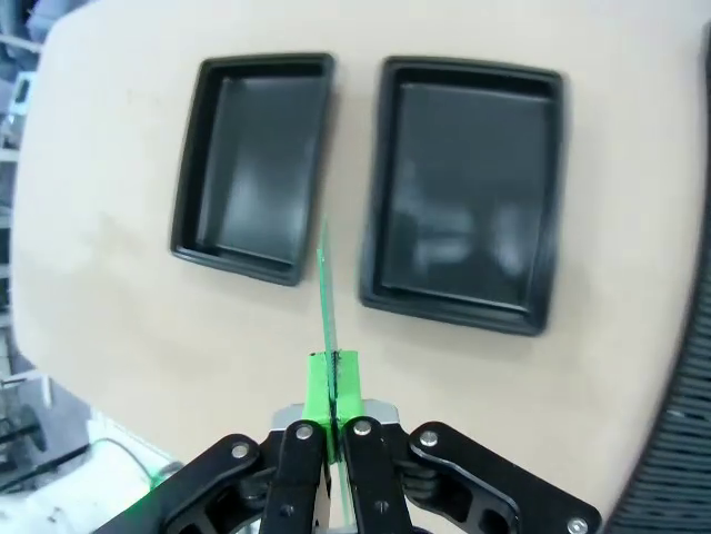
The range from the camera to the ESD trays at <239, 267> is 329 mm.
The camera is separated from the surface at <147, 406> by 421 mm.
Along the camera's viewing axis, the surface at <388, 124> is 279 mm out.
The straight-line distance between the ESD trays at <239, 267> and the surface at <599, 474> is 359 mm.
